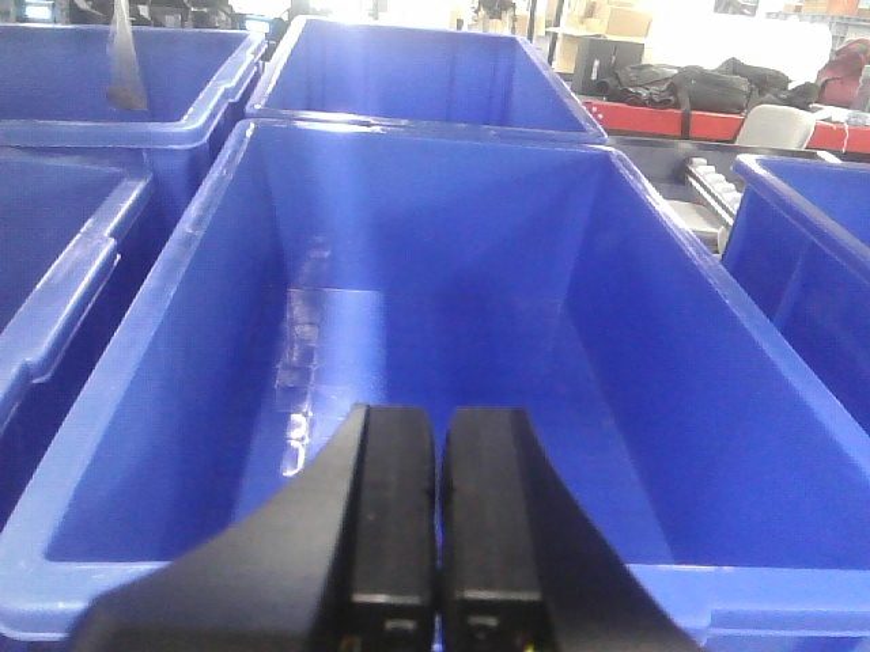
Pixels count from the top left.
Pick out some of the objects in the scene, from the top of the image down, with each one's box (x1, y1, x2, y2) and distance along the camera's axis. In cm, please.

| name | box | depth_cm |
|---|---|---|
| blue plastic bin | [247, 18, 606, 143] | 104.5 |
| blue plastic bin | [0, 24, 265, 227] | 80.6 |
| blue plastic bin | [0, 121, 870, 649] | 67.5 |
| blue plastic bin | [0, 149, 162, 531] | 40.7 |
| blue plastic bin | [723, 156, 870, 431] | 53.7 |

